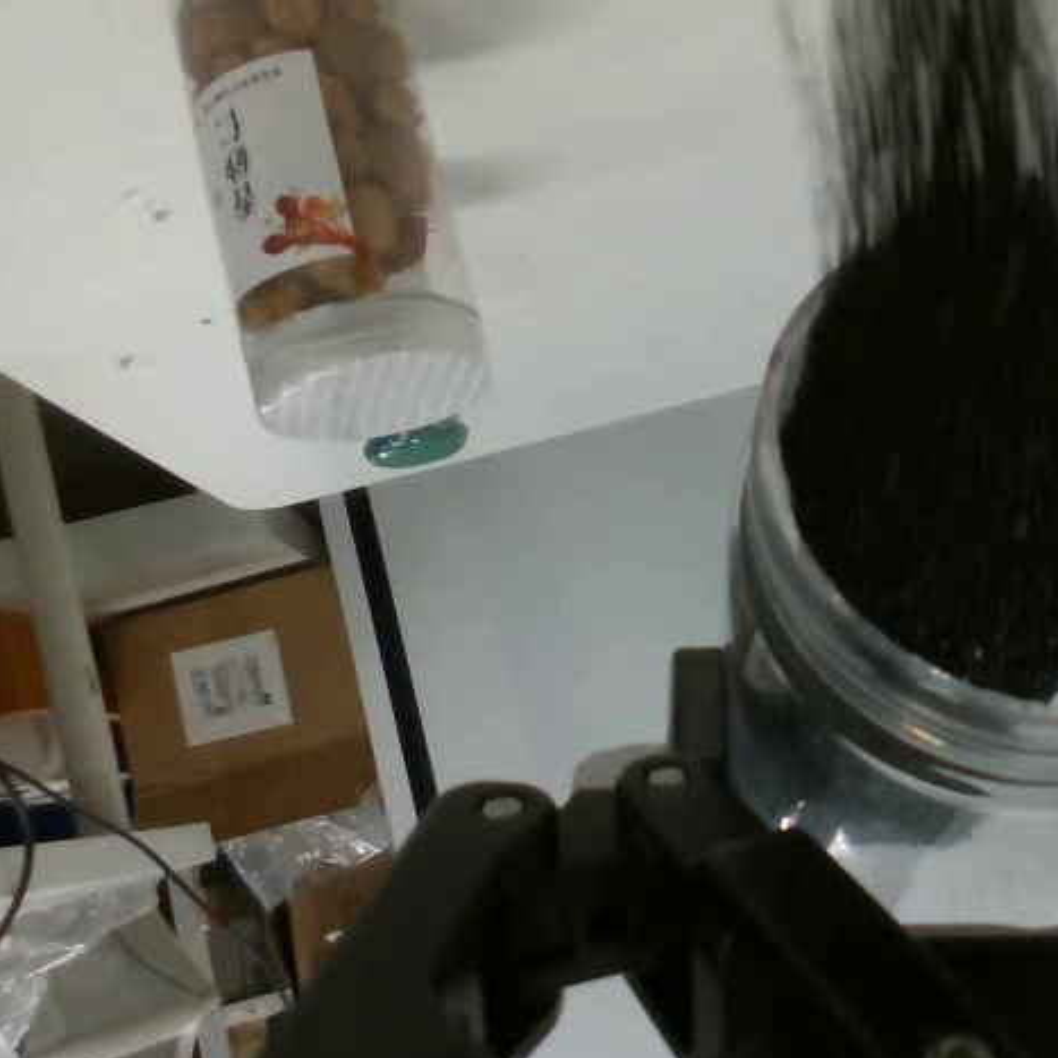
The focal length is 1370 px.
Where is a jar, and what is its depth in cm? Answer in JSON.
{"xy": [334, 225], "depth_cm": 35.9}
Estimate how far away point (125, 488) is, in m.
1.364
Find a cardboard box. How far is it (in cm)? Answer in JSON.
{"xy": [248, 737], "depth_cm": 139.3}
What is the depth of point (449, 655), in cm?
106.4
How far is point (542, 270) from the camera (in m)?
0.622
